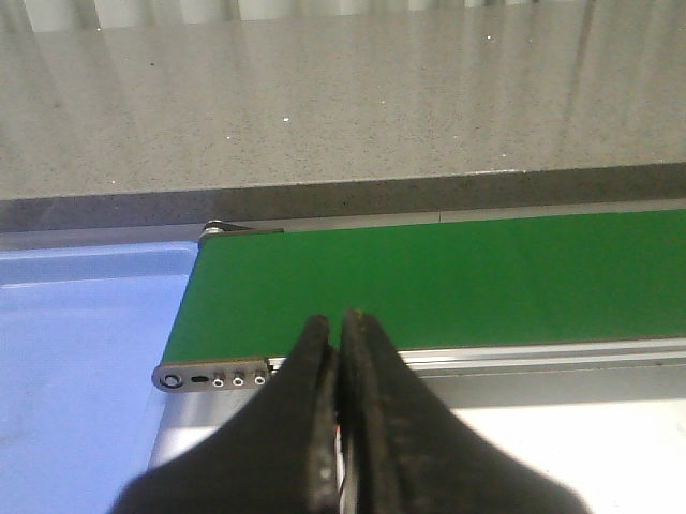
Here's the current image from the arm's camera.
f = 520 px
depth of the surface at <251, 177>:
53 centimetres
the surface at <647, 203> vs the surface at <72, 394> nearer:
the surface at <72, 394>
depth reading for the surface at <520, 435>:
39 centimetres
the surface at <364, 484> or the surface at <617, 198> in front:
the surface at <364, 484>
lens-to-surface at <226, 119> distance:
66 centimetres
dist the surface at <617, 198> to the surface at <226, 119>:
45 centimetres
